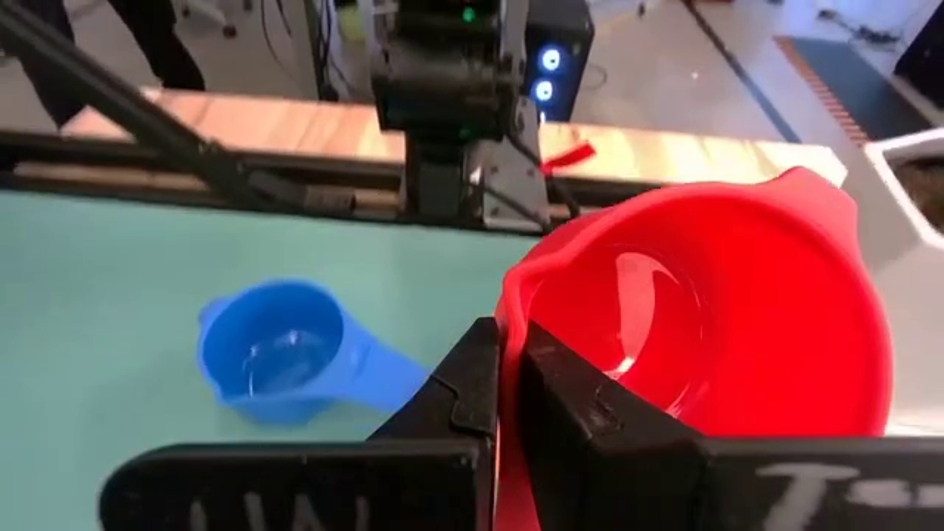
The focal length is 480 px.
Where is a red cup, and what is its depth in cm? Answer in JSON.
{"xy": [699, 286], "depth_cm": 13.0}
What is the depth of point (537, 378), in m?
0.080
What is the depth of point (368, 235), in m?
0.354
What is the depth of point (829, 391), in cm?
11.6
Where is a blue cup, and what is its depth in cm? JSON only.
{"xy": [289, 356], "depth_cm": 28.7}
